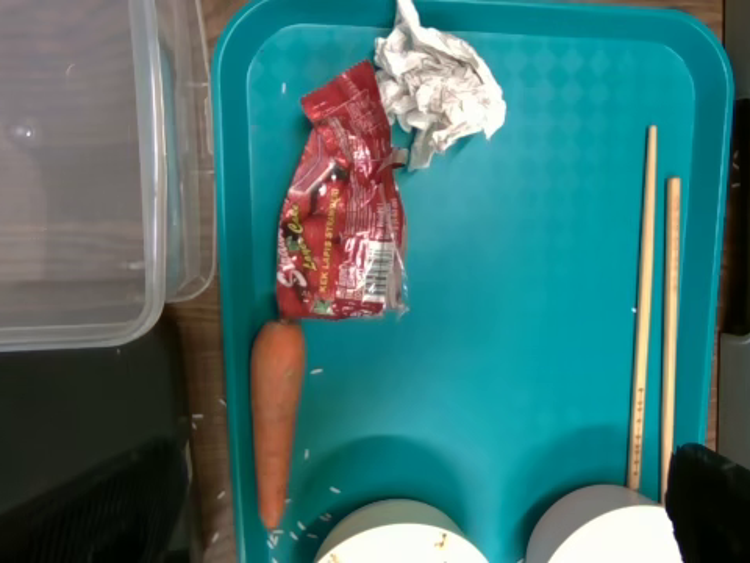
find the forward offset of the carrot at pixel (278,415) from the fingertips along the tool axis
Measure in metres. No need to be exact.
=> 0.15 m.
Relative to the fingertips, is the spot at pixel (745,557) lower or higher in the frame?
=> Lower.
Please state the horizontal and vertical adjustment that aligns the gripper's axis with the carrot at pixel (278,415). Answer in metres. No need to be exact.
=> Left 0.08 m, then down 0.12 m.
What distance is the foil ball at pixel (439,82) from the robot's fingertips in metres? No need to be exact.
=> 0.20 m.
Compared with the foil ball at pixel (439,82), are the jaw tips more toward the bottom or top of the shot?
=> Bottom.
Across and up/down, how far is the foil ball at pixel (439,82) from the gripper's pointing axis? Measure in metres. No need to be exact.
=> Right 0.01 m, then up 0.05 m.
